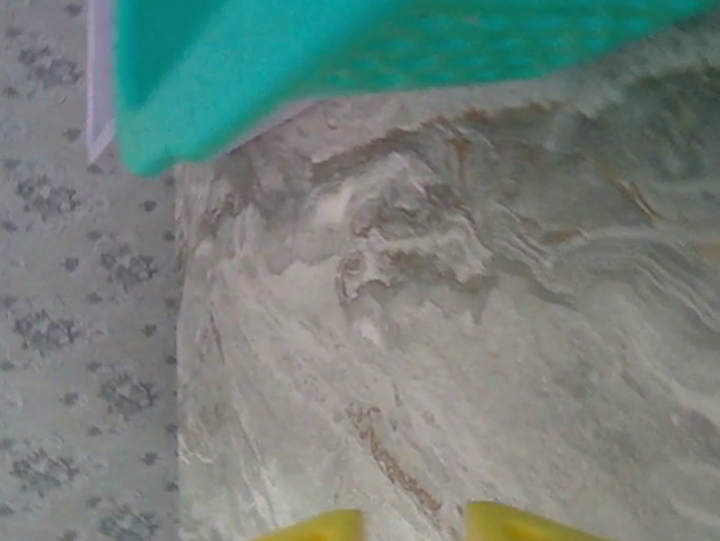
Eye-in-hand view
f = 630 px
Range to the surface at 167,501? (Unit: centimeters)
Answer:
57.5 cm
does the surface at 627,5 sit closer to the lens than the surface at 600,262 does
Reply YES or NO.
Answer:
YES
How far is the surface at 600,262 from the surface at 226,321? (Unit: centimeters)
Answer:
30.6 cm
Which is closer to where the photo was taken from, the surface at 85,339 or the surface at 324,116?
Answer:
The surface at 324,116
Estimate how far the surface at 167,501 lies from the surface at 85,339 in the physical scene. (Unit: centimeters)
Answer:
16.4 cm
